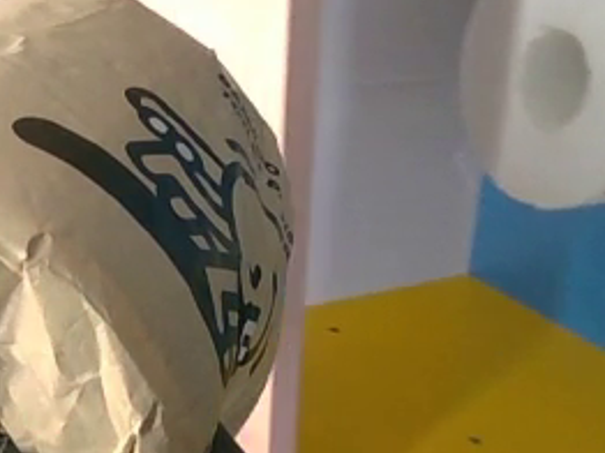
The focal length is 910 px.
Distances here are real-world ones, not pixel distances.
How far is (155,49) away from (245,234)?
4.1 centimetres

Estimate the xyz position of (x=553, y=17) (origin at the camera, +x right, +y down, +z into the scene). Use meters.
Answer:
(0.098, -0.083, 0.399)

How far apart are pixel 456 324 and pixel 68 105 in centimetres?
44.5

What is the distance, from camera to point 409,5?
712 millimetres

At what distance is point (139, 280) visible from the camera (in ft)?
0.39

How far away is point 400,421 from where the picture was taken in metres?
0.46

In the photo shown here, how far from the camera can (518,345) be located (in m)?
0.54

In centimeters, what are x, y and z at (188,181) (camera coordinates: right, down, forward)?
(-1.8, -0.7, 14.6)

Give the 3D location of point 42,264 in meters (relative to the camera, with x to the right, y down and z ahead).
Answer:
(-0.031, 0.004, 0.105)

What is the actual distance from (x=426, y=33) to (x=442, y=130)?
0.258 ft

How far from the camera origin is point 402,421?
45.7 cm

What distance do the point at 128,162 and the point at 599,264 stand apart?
447 millimetres

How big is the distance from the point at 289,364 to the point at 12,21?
0.20 m

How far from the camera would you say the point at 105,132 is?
136 millimetres

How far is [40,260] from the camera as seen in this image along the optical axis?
4.15 inches

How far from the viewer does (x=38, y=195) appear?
11.3cm

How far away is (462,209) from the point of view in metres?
0.79

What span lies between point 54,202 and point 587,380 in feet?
1.46
